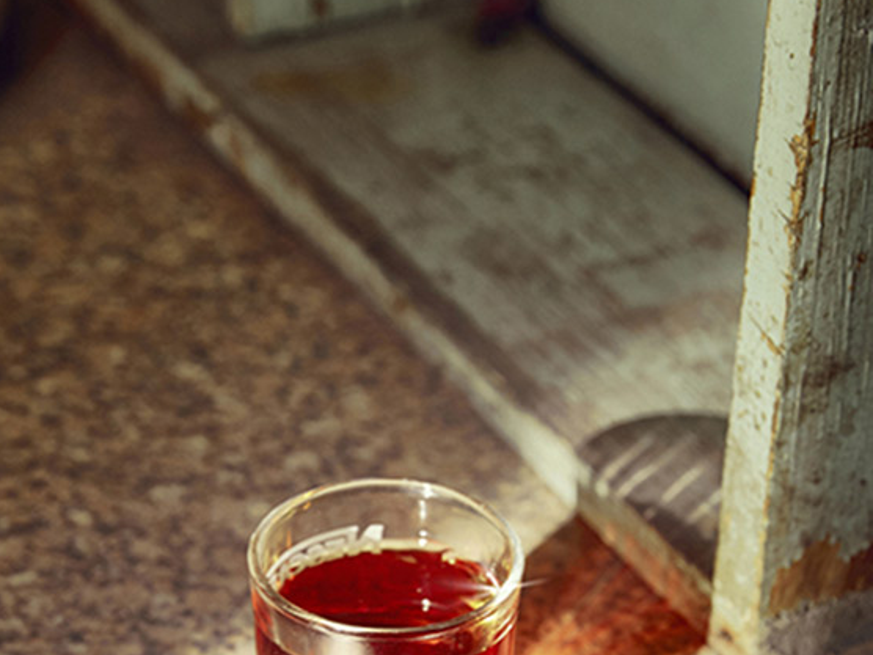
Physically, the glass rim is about 7.3 cm in length.
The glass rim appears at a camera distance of 62.8 cm.
